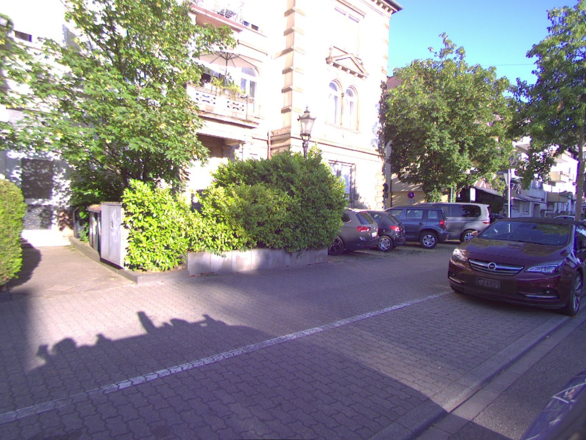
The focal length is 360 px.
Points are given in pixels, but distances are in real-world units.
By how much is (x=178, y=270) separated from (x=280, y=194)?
307cm

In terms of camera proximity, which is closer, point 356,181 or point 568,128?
point 568,128

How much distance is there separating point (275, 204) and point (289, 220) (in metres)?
0.48

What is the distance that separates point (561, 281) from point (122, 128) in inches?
293

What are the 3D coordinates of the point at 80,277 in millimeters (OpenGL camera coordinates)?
(-3874, -1003, -6417)

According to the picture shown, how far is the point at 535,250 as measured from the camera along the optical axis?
19.5 feet

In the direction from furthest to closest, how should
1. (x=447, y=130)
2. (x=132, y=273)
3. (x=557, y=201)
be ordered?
(x=557, y=201)
(x=447, y=130)
(x=132, y=273)

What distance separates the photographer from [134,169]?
802 cm

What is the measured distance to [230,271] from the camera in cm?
749

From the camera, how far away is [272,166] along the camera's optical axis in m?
9.16

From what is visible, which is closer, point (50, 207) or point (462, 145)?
point (50, 207)

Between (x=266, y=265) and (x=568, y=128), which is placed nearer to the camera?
(x=266, y=265)

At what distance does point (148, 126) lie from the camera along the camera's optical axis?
5649 mm

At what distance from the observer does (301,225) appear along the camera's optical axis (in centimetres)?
857

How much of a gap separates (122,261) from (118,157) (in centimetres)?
228

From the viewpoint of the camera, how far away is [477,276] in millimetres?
5780

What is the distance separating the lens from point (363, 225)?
11088mm

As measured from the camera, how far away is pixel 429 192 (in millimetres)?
21993

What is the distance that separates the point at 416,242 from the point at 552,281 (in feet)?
36.8

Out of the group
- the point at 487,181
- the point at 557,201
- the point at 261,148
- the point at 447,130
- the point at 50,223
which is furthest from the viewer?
the point at 557,201

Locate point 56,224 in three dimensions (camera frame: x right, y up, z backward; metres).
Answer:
(-7.10, -0.15, -10.55)

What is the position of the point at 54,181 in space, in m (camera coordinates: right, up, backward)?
(-7.24, 1.12, -10.60)

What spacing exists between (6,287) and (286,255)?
17.7ft
